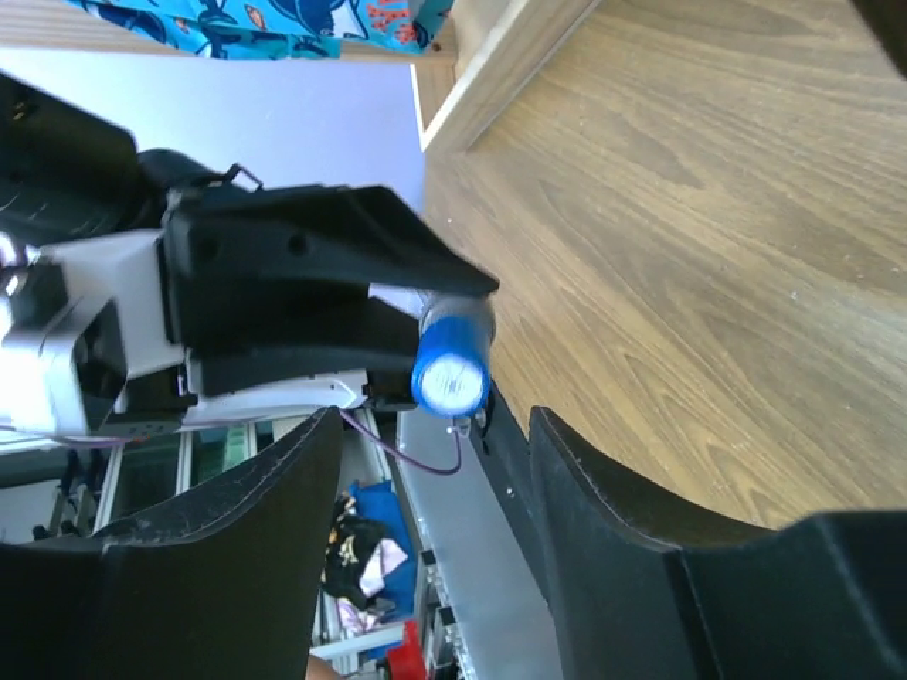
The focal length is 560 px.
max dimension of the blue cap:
38 millimeters.
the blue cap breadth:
25 millimeters.
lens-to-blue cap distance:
191 millimeters.
